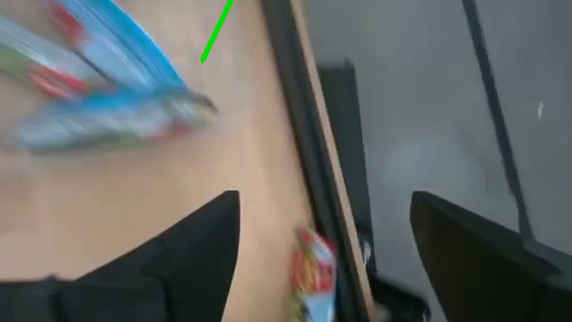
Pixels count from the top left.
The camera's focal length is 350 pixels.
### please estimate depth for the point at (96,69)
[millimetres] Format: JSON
{"value_mm": 233}

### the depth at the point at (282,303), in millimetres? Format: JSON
{"value_mm": 294}

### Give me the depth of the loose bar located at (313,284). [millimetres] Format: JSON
{"value_mm": 279}

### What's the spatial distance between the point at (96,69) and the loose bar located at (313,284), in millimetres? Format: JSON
{"value_mm": 222}

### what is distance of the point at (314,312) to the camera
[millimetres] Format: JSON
{"value_mm": 279}

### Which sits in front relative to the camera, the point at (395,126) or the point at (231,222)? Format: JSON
{"value": "point at (231,222)"}

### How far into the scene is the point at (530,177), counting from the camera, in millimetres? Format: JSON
{"value_mm": 1599}

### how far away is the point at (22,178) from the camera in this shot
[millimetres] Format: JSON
{"value_mm": 238}

